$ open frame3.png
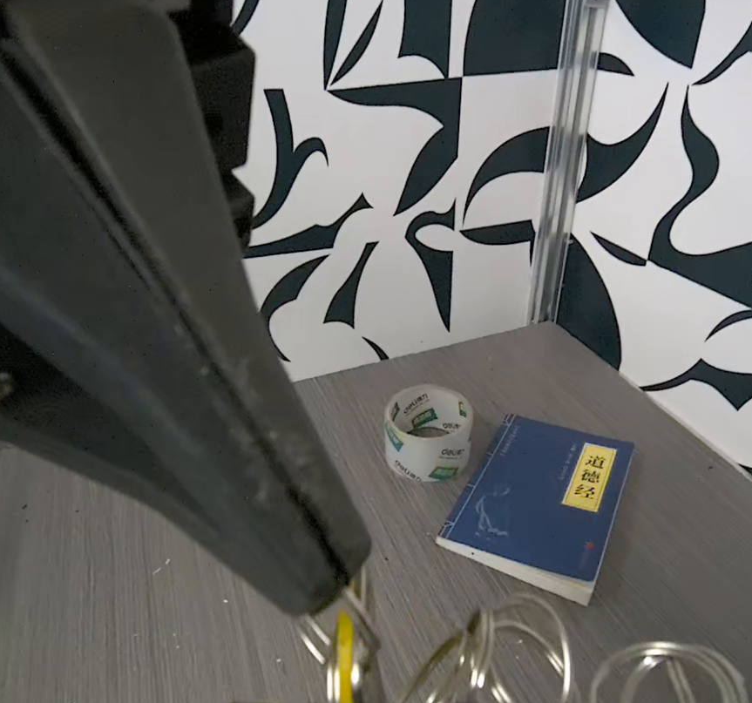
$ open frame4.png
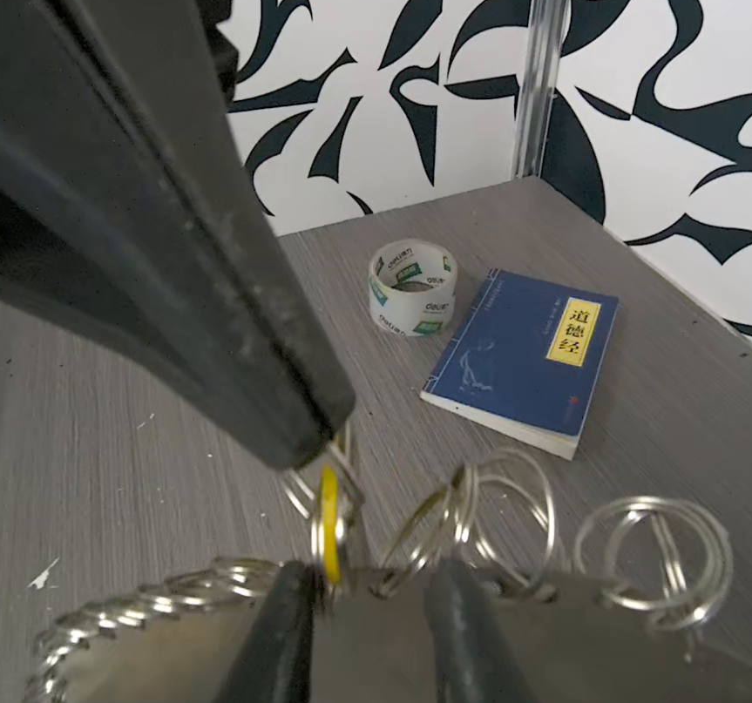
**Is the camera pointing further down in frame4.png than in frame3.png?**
yes

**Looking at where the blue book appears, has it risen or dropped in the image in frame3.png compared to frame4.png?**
dropped

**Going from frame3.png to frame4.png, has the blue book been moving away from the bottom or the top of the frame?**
the bottom

